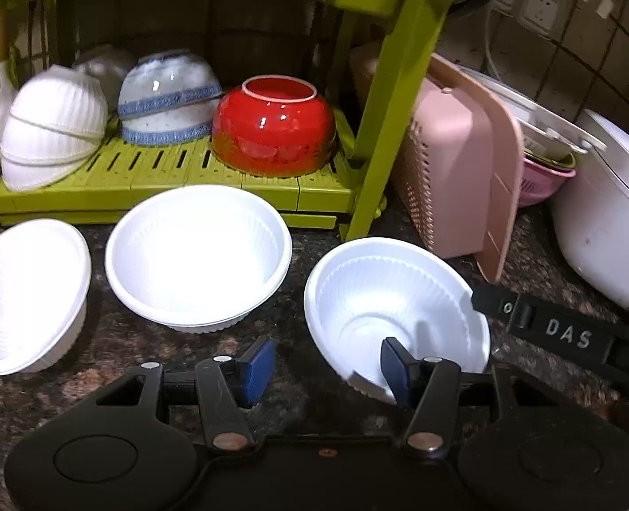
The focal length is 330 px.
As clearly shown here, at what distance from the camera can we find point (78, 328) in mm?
177

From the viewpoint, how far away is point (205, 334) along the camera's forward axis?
0.735ft

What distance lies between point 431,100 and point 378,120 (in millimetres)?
48

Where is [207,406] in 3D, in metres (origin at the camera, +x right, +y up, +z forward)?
(-0.026, -0.036, 0.072)

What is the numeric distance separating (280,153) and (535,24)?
523 mm

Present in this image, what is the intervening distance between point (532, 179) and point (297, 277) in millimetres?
291

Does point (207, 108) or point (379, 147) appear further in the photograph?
point (207, 108)

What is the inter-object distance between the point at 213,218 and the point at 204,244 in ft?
0.067

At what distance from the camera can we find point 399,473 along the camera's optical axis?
0.050 meters

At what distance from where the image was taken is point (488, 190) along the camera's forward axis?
0.240 m

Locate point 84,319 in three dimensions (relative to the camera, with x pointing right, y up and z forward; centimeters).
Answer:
(-17.9, -4.8, 20.8)

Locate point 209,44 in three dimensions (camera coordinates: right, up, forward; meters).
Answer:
(-0.156, 0.306, 0.393)

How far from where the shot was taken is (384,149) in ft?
0.768

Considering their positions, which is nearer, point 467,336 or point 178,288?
point 467,336

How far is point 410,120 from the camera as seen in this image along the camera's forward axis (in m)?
0.228

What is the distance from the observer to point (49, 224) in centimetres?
18.9

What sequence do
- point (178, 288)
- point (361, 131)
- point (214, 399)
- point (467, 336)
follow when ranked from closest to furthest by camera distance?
point (214, 399)
point (467, 336)
point (178, 288)
point (361, 131)

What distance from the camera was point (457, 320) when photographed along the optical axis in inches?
7.81

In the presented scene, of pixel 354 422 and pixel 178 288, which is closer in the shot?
pixel 354 422

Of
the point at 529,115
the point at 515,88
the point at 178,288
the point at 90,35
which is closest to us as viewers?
the point at 178,288

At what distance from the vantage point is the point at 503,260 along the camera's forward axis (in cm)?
25.7

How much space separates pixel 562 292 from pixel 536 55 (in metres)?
0.439

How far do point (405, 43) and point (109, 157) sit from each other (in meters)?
0.277
